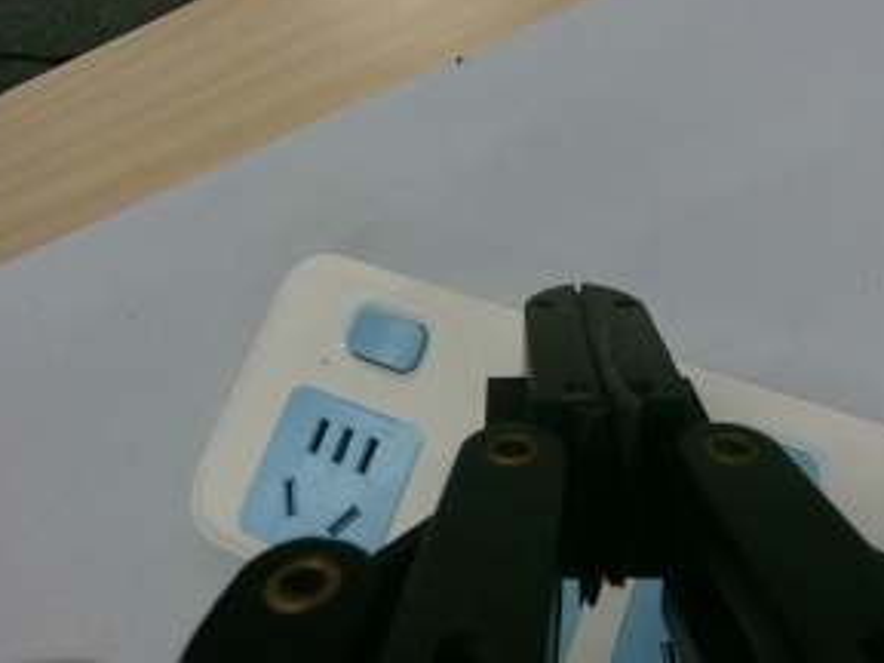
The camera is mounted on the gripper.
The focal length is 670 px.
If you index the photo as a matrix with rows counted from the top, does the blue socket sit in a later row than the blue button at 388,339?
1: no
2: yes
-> 2
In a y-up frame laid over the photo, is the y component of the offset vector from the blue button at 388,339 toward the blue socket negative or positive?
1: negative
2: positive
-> 1
